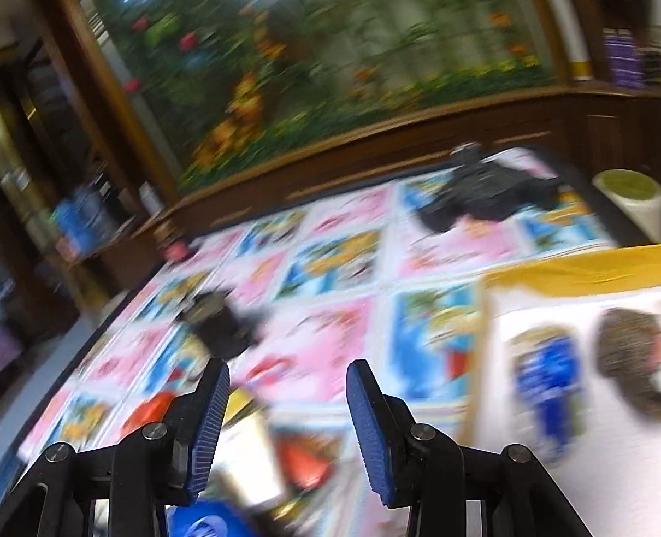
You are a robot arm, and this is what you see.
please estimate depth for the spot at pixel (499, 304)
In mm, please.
235 millimeters.
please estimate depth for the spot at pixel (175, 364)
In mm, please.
360 millimeters.
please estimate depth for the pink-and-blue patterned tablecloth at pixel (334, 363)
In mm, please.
277 millimeters.
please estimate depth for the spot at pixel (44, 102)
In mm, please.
1551 millimeters.
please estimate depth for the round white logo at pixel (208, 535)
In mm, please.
122 millimeters.
